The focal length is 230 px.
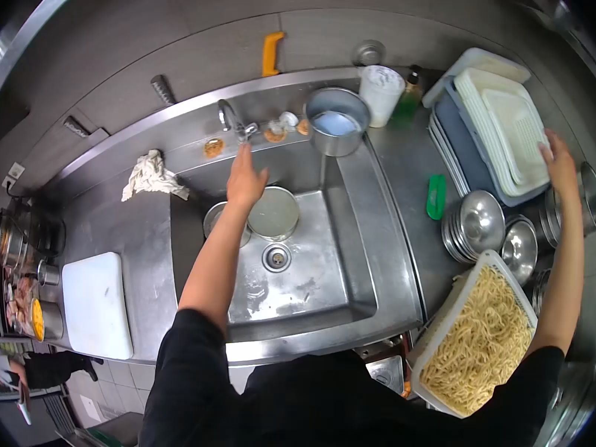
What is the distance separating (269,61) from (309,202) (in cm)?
64.7

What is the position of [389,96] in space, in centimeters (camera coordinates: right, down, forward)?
(25.6, -35.4, 52.9)

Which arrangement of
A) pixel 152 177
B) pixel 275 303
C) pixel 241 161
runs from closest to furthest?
pixel 241 161 < pixel 152 177 < pixel 275 303

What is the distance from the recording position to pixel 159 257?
0.579 m

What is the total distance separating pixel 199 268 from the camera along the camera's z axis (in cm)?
34.7

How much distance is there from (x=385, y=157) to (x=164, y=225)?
2.244 feet

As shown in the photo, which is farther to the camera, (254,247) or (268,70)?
(254,247)

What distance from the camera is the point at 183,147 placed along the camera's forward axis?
2.331ft

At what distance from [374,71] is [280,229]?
639 mm

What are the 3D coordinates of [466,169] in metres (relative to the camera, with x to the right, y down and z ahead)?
(0.458, -0.149, 0.487)

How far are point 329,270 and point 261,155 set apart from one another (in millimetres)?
527

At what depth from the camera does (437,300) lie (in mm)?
497

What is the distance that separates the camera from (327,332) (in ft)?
1.652

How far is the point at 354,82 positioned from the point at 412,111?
202mm

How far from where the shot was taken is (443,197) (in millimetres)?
523

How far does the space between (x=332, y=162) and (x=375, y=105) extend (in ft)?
0.803

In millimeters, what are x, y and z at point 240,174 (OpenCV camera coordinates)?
(-123, -106, 475)

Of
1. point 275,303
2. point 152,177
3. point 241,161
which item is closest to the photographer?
point 241,161

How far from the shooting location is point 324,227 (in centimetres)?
95.5

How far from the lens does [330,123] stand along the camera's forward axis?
626 millimetres

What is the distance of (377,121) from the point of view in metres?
0.571

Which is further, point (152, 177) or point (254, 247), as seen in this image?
point (254, 247)

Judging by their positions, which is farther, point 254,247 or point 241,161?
point 254,247
